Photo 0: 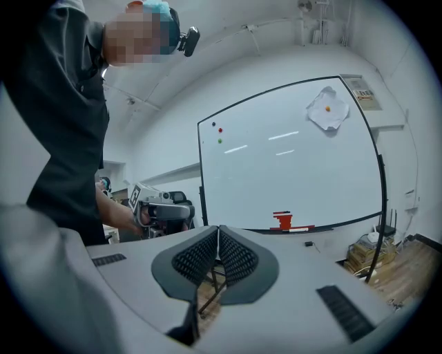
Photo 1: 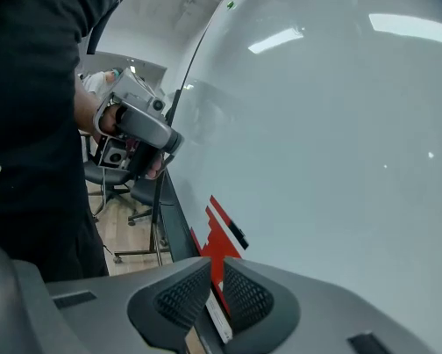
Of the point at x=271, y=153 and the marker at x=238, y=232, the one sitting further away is the marker at x=238, y=232.
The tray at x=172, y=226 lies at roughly 11 inches from the camera.
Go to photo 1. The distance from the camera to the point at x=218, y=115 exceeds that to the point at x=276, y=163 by 4 inches.
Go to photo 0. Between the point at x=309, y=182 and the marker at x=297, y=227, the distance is 10 inches.
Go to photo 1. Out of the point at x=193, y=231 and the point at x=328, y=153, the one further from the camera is the point at x=193, y=231.
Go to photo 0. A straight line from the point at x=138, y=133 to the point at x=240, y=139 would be 136 inches long.
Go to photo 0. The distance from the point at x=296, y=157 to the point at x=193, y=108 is 68 inches.
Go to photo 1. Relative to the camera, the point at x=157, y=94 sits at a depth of 125 inches.
